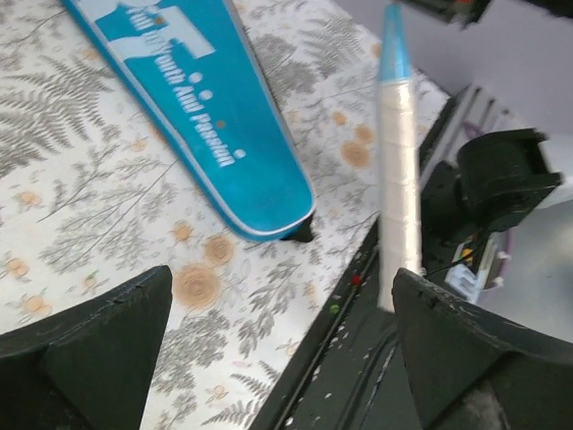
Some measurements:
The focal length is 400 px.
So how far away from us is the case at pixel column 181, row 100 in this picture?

About 41.7 centimeters.

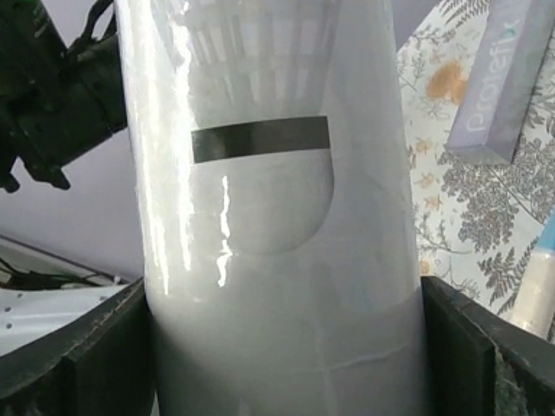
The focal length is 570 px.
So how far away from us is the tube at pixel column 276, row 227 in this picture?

About 10.3 centimeters.

